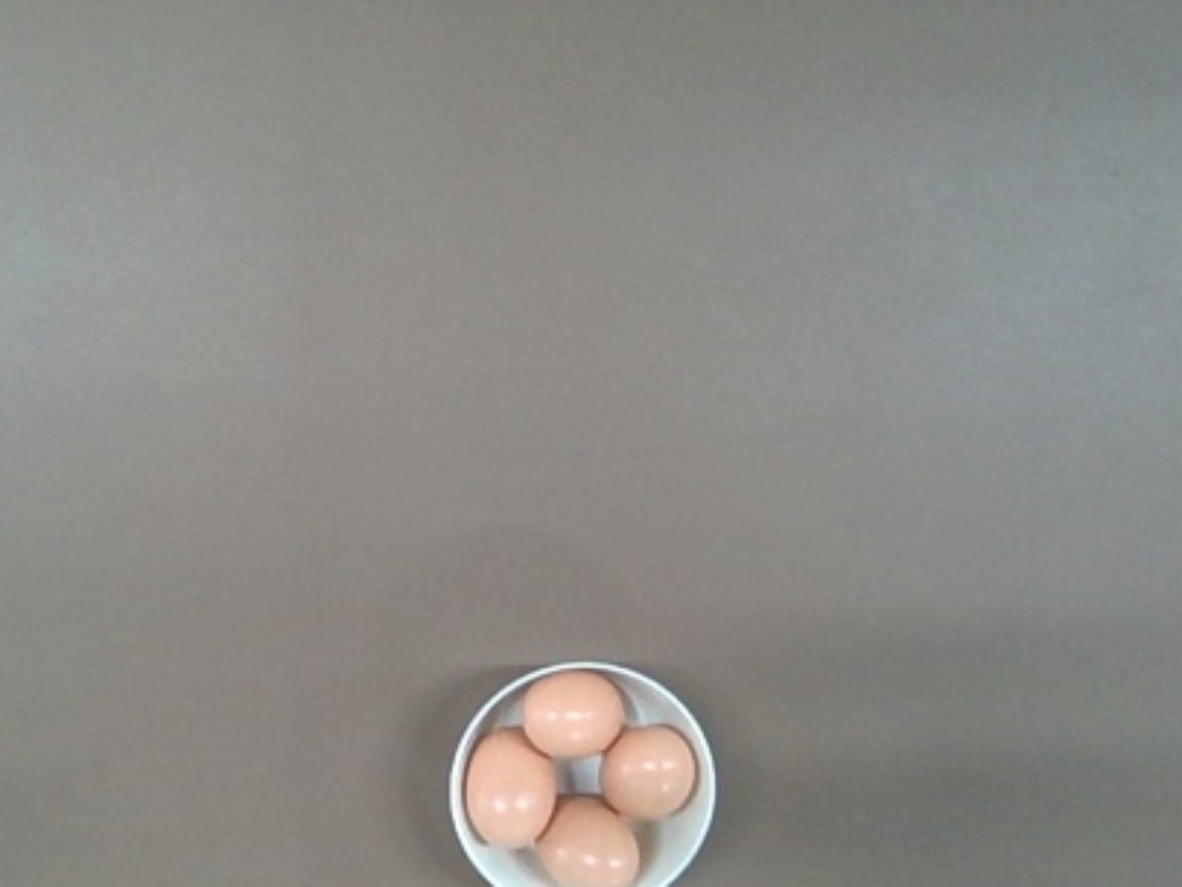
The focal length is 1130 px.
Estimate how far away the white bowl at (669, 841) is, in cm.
52.0
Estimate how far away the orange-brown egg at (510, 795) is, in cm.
50.2
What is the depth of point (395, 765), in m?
0.552
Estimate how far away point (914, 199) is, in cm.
51.4
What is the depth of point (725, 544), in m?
0.536
